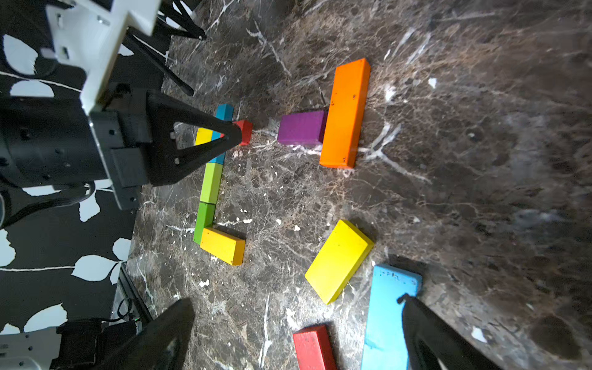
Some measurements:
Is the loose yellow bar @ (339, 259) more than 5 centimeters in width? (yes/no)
No
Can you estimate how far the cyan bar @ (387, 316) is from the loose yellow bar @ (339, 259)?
4.7 centimeters
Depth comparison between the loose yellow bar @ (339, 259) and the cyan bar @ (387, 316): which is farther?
The loose yellow bar
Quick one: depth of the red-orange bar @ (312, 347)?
17.4 centimeters
